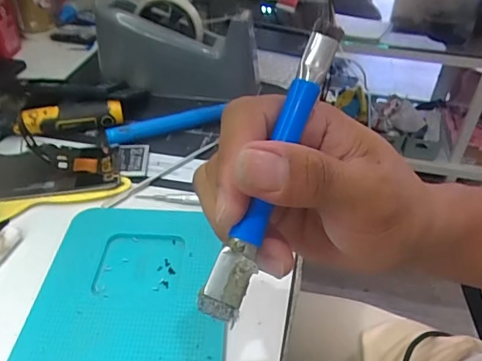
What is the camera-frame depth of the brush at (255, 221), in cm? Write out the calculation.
Edge pixels: (335, 23), (212, 317)
Physical span parallel to the image plane ≈ 13.1 cm
Span in the image = √((335 − 212)² + (317 − 23)²) = 319 px
Focal length ≈ 450 px
Depth = focal length × physical span / span in the image = 450 × 13.1 / 319 = 18.5 cm
